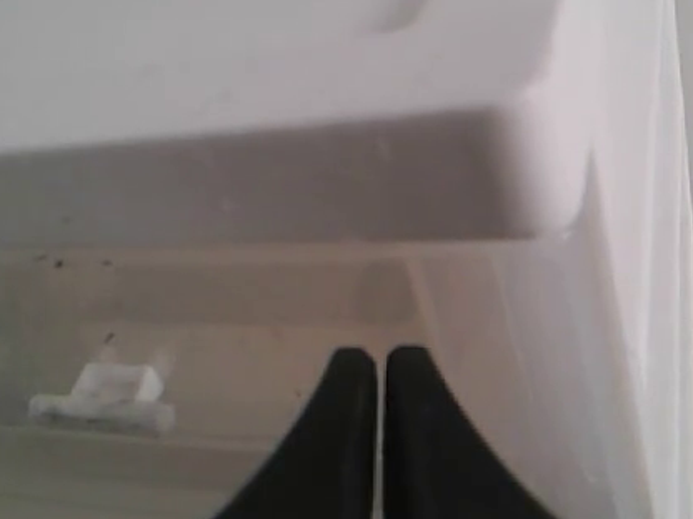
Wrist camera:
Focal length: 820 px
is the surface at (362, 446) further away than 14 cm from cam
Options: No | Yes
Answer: No
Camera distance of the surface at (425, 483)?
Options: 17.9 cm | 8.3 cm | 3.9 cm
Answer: 8.3 cm
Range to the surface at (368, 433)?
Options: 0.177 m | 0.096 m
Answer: 0.096 m
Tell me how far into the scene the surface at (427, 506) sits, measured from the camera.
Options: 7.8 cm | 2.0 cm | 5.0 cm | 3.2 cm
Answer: 7.8 cm
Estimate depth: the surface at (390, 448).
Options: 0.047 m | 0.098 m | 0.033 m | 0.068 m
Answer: 0.098 m
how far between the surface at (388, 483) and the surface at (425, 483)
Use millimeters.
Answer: 19 mm
